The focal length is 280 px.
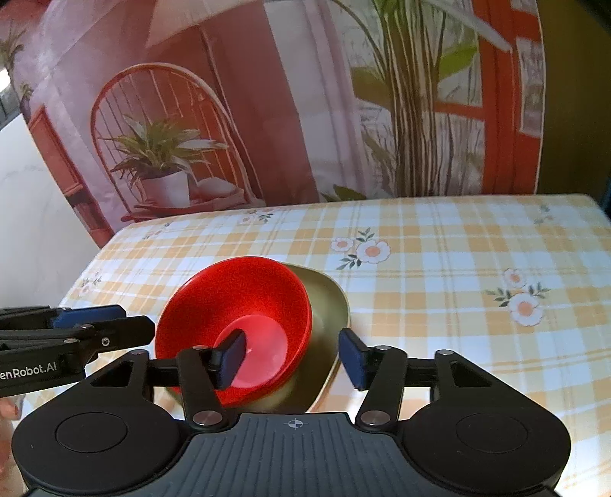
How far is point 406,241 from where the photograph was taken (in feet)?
1.00

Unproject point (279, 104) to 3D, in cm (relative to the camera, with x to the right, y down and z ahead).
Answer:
(-1.9, -25.0, 39.0)

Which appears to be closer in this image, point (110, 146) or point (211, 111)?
point (211, 111)

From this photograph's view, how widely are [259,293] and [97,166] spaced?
2.218ft

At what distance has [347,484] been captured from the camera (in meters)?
0.04

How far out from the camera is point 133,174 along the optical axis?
0.57 meters

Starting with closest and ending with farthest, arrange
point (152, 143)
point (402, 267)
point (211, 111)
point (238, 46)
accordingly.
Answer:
point (402, 267), point (238, 46), point (211, 111), point (152, 143)

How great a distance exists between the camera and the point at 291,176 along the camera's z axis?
48.5 cm

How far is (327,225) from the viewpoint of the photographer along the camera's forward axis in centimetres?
36.6

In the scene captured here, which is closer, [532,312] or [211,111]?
[532,312]

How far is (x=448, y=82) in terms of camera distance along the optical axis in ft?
0.93

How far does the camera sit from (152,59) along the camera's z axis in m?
0.36

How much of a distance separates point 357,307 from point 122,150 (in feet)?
1.97

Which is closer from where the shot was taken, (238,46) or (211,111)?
(238,46)

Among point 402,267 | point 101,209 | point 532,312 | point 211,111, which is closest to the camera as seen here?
point 532,312

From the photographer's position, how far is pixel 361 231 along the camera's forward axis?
339 millimetres

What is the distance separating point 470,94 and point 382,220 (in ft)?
0.75

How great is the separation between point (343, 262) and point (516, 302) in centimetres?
18.8

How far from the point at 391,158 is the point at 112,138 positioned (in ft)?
1.93

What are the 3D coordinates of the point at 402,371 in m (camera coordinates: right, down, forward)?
(0.033, 0.031, 0.077)

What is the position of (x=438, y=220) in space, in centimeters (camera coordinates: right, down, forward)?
(18.0, -5.7, 31.6)

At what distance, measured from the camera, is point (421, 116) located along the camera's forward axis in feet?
1.10

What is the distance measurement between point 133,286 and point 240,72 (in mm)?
364
